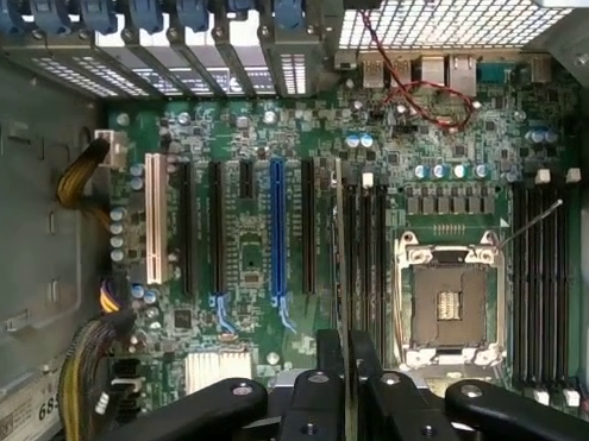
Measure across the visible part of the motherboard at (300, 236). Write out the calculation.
Actual size ~ 31.7 cm
Opposite edges: (111, 242), (576, 228)
Size in pixels = sqrt((576 - 111)**2 + (242 - 228)**2) = 465 px
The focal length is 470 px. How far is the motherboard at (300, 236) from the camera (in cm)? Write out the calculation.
Distance = focal length * actual size / size in pixels = 470 * 31.7 / 465 = 32.0 cm
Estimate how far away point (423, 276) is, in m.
0.320
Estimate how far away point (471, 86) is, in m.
0.289
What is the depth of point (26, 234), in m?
0.239
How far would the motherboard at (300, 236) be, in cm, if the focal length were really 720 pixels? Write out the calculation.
Distance = focal length * actual size / size in pixels = 720 * 31.7 / 465 = 49.1 cm
